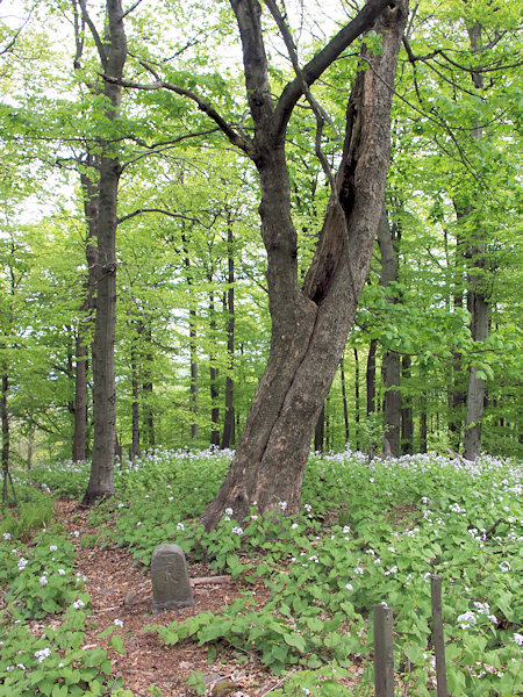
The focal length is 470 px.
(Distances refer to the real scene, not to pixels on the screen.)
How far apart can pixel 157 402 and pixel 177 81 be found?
30.7 feet

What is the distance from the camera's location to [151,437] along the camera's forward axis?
18.6m

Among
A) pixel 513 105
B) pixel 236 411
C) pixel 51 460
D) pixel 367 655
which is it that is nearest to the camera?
pixel 367 655

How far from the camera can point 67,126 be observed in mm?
5805

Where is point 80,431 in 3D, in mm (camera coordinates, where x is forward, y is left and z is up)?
(12477, 4815, -2214)

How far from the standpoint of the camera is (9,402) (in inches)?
544

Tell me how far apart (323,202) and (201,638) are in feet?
32.2

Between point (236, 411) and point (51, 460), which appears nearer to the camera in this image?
point (51, 460)

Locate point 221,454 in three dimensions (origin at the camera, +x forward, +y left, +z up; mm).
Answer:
(10805, 925, -2453)

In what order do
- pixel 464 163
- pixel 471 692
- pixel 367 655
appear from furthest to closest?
pixel 464 163, pixel 367 655, pixel 471 692

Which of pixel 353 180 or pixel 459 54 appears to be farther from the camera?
pixel 459 54

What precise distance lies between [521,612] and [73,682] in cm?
265

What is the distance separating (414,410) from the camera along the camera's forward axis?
17766 millimetres

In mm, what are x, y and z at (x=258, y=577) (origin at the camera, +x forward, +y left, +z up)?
(4152, 26, -2035)

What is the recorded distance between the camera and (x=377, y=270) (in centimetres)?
1317

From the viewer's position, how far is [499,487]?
590 centimetres

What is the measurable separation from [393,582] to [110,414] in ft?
17.5

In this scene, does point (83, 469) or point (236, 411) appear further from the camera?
point (236, 411)

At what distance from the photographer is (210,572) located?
430 cm

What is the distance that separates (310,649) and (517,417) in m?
13.8

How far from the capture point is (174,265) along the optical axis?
49.2 feet

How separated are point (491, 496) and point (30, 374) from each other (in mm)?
10503

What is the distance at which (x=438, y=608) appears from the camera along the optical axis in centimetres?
210
